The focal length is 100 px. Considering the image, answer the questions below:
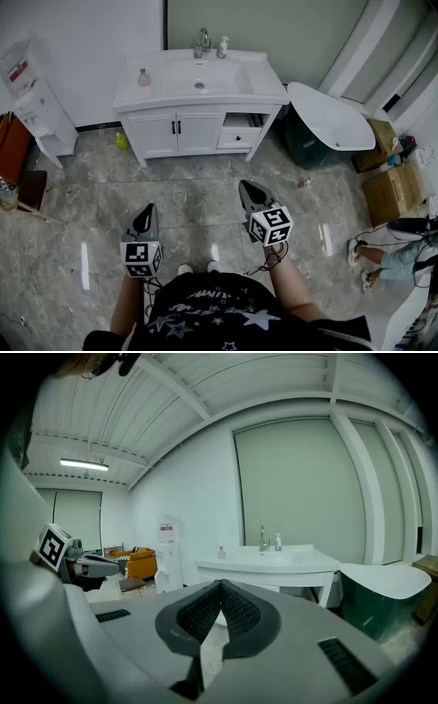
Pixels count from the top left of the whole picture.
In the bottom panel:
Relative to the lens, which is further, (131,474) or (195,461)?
(131,474)

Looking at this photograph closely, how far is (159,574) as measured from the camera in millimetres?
1490

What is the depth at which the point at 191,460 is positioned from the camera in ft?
5.17

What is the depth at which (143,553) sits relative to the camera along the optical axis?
180.3cm

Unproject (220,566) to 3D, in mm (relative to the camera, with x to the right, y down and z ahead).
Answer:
(5, 281, 728)

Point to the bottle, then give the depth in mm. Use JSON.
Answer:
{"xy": [221, 552], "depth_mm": 914}

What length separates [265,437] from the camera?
1144 millimetres

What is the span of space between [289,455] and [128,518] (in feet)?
15.95

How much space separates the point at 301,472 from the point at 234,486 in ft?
2.83

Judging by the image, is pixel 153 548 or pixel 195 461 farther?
pixel 153 548

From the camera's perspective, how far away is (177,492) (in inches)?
67.60

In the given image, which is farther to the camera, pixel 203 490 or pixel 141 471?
pixel 141 471

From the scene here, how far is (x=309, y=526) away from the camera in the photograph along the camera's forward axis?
0.95 metres

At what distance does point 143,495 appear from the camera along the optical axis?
251.8 cm

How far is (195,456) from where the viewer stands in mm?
1523

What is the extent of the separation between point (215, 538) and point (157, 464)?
2.50 meters

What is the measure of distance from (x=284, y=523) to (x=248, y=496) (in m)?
0.55

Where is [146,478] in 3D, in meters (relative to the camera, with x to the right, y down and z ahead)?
(-2.128, -1.449, 2.469)
